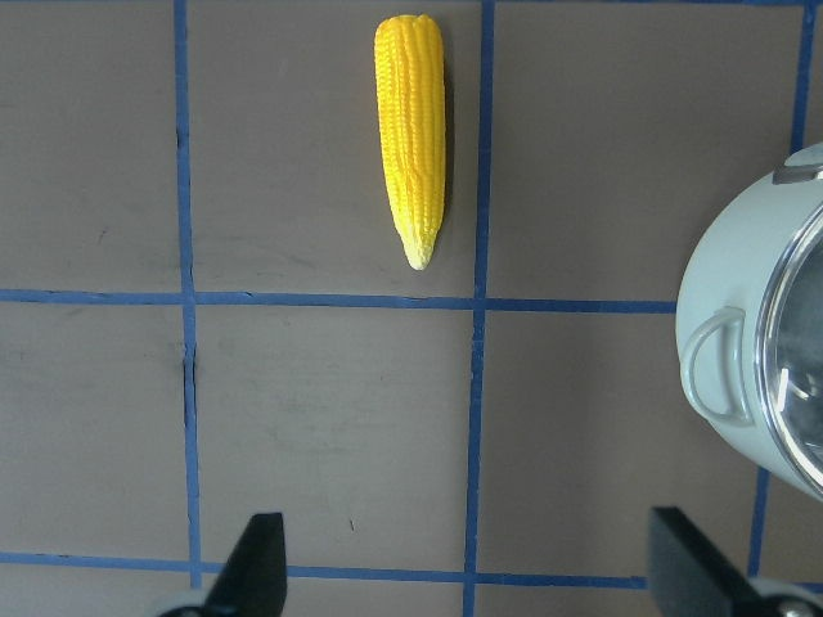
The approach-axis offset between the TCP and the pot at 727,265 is 24.0 centimeters.
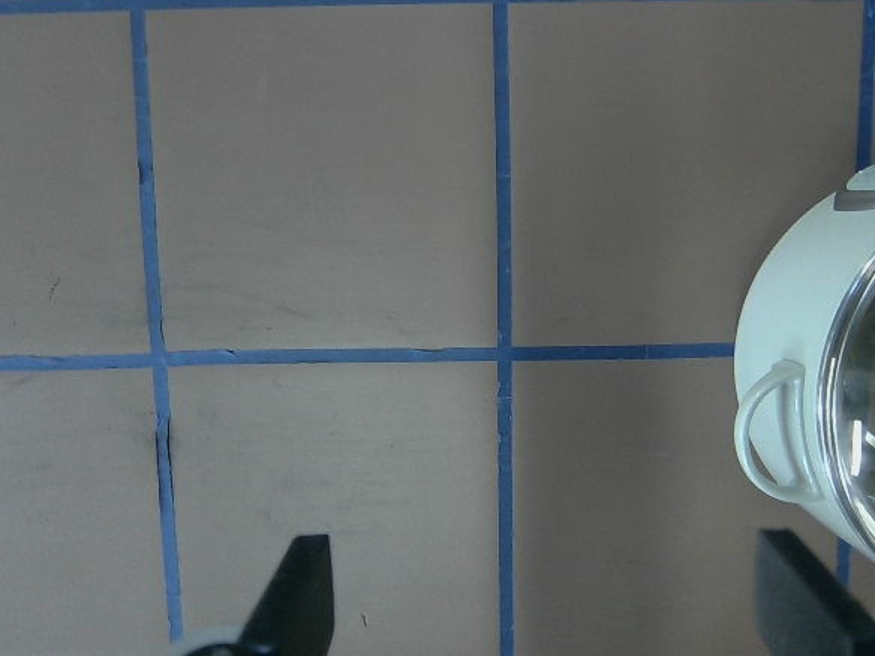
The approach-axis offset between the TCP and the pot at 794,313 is 22.0 centimeters.
